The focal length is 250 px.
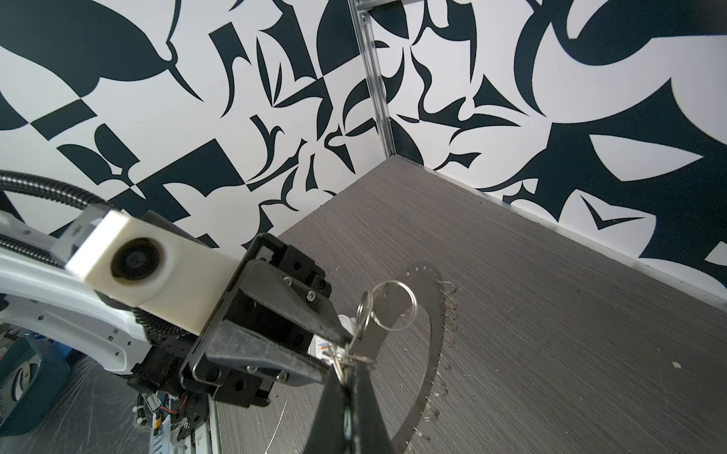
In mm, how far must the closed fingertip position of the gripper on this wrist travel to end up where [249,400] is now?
106

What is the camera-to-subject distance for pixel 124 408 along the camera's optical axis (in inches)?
21.26

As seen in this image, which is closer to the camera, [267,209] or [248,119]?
[248,119]

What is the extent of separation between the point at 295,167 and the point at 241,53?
0.30 meters

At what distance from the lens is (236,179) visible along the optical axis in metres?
0.71

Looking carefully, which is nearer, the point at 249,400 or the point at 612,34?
the point at 249,400

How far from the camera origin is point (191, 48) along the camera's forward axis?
0.54 m

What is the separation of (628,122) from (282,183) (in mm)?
735

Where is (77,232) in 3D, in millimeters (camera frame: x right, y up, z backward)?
(-128, -1, -120)

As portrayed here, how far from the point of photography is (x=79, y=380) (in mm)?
635

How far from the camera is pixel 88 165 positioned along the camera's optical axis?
0.54 m

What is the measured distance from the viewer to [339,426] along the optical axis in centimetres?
6.5

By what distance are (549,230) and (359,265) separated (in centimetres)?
39.1

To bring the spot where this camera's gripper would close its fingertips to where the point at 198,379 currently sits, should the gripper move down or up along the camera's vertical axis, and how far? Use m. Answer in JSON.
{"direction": "down", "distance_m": 0.029}

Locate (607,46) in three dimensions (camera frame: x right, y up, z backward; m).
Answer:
(0.345, 0.228, -0.335)

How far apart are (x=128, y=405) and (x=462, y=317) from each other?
2.336 feet

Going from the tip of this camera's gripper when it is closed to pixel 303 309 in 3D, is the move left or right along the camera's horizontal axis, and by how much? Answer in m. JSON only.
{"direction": "left", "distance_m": 0.023}

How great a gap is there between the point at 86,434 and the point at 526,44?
108.5cm

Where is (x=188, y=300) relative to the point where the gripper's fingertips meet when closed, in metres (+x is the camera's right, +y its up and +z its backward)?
(-0.092, 0.012, -0.053)

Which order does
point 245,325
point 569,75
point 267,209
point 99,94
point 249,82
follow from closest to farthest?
point 245,325
point 569,75
point 99,94
point 249,82
point 267,209

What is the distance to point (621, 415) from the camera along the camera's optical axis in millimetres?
307

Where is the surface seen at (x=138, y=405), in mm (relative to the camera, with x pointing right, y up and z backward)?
(-427, -335, -515)

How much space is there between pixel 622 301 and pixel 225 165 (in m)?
0.84

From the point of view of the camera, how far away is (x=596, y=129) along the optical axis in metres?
0.39

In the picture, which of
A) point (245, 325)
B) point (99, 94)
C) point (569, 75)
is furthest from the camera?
point (99, 94)

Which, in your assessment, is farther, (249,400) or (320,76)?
(320,76)

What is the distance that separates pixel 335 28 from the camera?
0.66m
